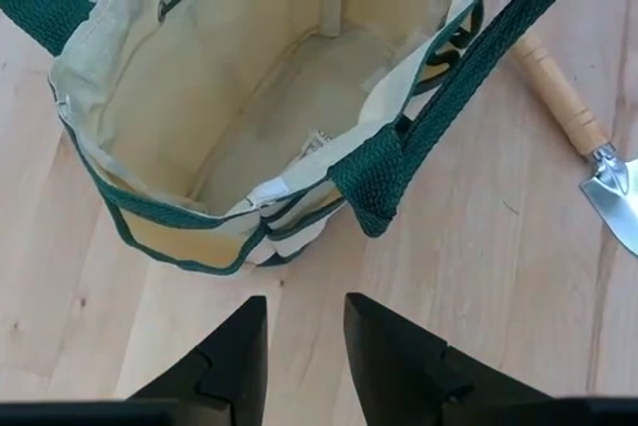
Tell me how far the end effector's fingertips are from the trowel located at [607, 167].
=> roughly 26.1 cm
